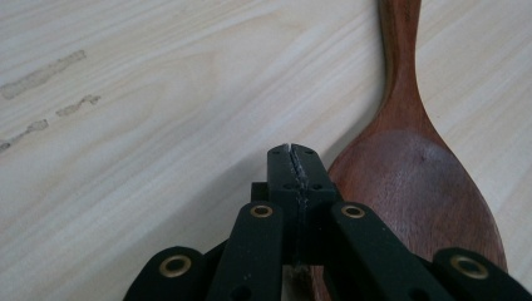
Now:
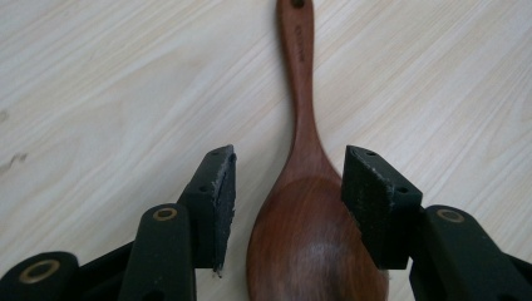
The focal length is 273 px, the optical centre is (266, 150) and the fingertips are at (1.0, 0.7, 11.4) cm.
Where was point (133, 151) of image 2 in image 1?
[226, 104]
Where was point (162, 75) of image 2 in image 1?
[261, 33]
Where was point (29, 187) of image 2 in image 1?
[96, 134]
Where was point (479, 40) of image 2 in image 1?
out of view
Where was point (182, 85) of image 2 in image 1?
[282, 44]
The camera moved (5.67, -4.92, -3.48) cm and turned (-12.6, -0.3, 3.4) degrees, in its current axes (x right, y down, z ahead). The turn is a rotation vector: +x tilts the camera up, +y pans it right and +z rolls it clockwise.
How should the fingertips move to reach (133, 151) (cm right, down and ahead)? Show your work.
In image 1: (226, 104)
Lens distortion: small
With the camera's turn undone = (226, 104) rotated by (12.6, 0.3, -3.4) degrees = (220, 42)
Disparity in y = 42 - 151 = -109 px
Pixels from centre = 42 - 150 = -108 px
Depth = (focal length · move down - pixels from centre · move ahead) / disparity = (273 · (-4.92) - (-108) · (-3.48)) / (-109) = (-1343.16 - 375.84) / (-109) = -1719 / (-109) = 15.8 cm
Right of the camera = (x - centre x) · depth / focal length = (133 - 266) · 15.8 / 273 = -7.7 cm
Down from the camera = (y - centre y) · depth / focal length = (151 - 150) · 15.8 / 273 = 0.1 cm
From the fingertips = (right, down, depth) - fingertips = (-7.7, 0.1, 15.8) - (1.0, 0.7, 11.4) = (-8.7, -0.6, 4.4) cm
Is that point where the fingertips would close? no
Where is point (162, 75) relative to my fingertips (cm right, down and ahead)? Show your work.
In image 1: (261, 33)
Lens distortion: small
With the camera's turn undone = (261, 33) rotated by (12.6, 0.3, -3.4) degrees = (252, -46)
Disparity in y = -46 - 75 = -121 px
Pixels from centre = -46 - 150 = -196 px
Depth = (focal length · move down - pixels from centre · move ahead) / disparity = (273 · (-4.92) - (-196) · (-3.48)) / (-121) = (-1343.16 - 682.08) / (-121) = -2025.24 / (-121) = 16.7 cm
Right of the camera = (x - centre x) · depth / focal length = (162 - 266) · 16.7 / 273 = -6.4 cm
Down from the camera = (y - centre y) · depth / focal length = (75 - 150) · 16.7 / 273 = -4.6 cm
From the fingertips = (right, down, depth) - fingertips = (-6.4, -4.6, 16.7) - (1.0, 0.7, 11.4) = (-7.4, -5.3, 5.3) cm
Is that point where the fingertips would close? no
